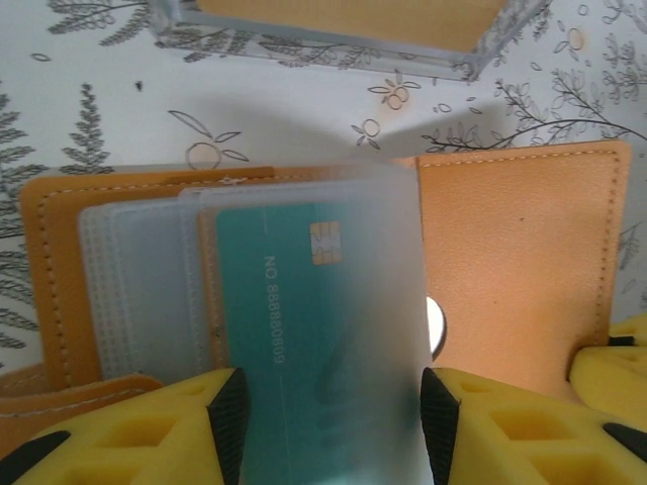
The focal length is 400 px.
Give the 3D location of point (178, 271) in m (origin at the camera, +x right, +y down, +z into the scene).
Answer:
(-0.033, 0.006, 0.088)

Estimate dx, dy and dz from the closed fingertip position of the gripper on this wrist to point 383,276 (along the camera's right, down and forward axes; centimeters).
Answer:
(1.2, -2.6, 0.4)

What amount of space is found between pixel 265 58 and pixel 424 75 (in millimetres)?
54

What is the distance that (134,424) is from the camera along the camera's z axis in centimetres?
7.0

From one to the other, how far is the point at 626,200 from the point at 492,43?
100mm

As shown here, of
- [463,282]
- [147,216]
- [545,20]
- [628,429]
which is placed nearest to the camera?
[628,429]

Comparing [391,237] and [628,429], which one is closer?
[628,429]

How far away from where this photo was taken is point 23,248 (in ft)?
0.289

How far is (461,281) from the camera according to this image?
0.118m

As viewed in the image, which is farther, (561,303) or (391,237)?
(561,303)

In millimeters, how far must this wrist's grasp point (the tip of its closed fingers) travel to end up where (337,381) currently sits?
2

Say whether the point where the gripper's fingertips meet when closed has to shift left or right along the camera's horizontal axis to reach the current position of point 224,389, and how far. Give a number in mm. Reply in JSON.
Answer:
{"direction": "left", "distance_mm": 22}

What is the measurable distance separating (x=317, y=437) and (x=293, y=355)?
0.071 ft

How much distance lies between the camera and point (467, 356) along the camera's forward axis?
0.124m

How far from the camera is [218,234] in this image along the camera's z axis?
8.5 cm

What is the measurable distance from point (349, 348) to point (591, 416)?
0.160 feet

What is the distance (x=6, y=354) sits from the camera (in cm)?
8.7

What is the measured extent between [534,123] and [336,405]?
0.131 metres

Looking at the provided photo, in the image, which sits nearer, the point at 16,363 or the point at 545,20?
the point at 16,363

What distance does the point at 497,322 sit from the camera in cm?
12.2

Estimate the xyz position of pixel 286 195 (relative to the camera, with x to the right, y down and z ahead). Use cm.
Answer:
(-0.9, -1.1, 8.9)

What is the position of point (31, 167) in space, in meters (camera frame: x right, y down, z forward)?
(-0.067, -0.017, 0.088)

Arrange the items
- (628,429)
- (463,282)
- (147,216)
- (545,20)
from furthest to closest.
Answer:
(545,20)
(463,282)
(147,216)
(628,429)

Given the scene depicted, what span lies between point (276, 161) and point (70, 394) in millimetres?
74

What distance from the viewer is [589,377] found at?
119mm

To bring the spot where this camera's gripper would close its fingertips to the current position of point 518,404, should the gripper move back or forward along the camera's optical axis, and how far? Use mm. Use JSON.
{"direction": "back", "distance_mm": 23}

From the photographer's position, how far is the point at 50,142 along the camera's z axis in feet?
0.294
